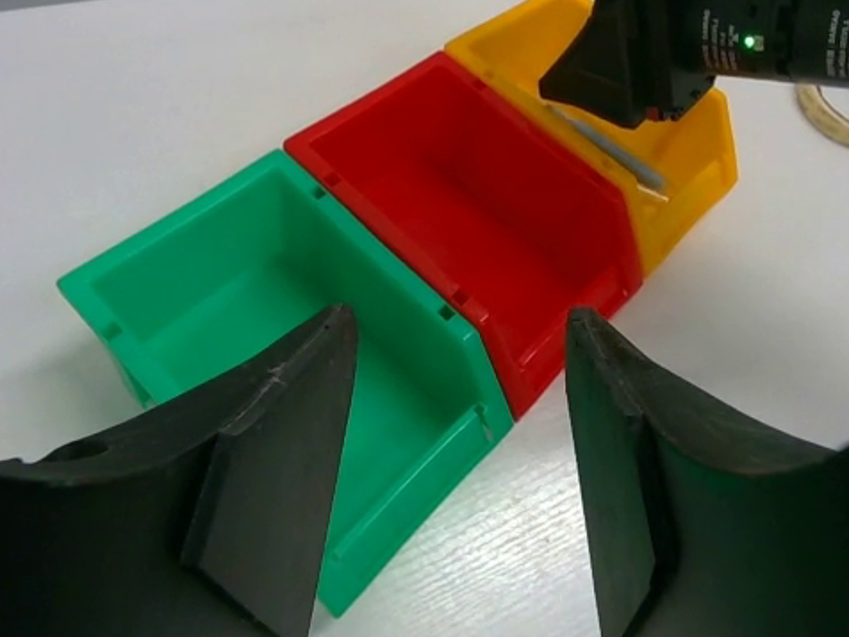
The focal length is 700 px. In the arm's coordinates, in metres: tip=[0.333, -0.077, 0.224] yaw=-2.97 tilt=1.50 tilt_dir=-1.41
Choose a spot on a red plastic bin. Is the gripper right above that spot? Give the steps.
Red plastic bin: pixel (489, 207)
Going straight down, the gripper lands at: (390, 529)
Error right in the picture: about 0.049 m
Error up in the picture: about 0.203 m
Picture right, in the arm's axes = (cos(yaw), sin(yaw)) = (cos(-2.97), sin(-2.97)) = (-0.985, -0.171)
Picture up, in the arm's axes = (-sin(yaw), cos(yaw)) = (0.171, -0.985)
Move = error right * picture right + error up * picture up = 0.049 * (-0.985, -0.171) + 0.203 * (0.171, -0.985) = (-0.014, -0.208) m
New position = tip + move = (0.333, -0.077) + (-0.014, -0.208) = (0.319, -0.285) m
Length of the move = sqrt((-0.014)^2 + (-0.208)^2) = 0.208 m
Lined up (within 0.02 m)? 0.208 >= 0.02, so no
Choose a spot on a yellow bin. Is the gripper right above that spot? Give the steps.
Yellow bin: pixel (687, 157)
Going straight down, the gripper lands at: (390, 529)
Error right in the picture: about 0.181 m
Error up in the picture: about 0.246 m
Picture right, in the arm's axes = (cos(yaw), sin(yaw)) = (cos(-2.97), sin(-2.97)) = (-0.985, -0.171)
Picture up, in the arm's axes = (-sin(yaw), cos(yaw)) = (0.171, -0.985)
Move = error right * picture right + error up * picture up = 0.181 * (-0.985, -0.171) + 0.246 * (0.171, -0.985) = (-0.136, -0.273) m
New position = tip + move = (0.333, -0.077) + (-0.136, -0.273) = (0.197, -0.350) m
Length of the move = sqrt((-0.136)^2 + (-0.273)^2) = 0.305 m
Lined up (within 0.02 m)? 0.305 >= 0.02, so no
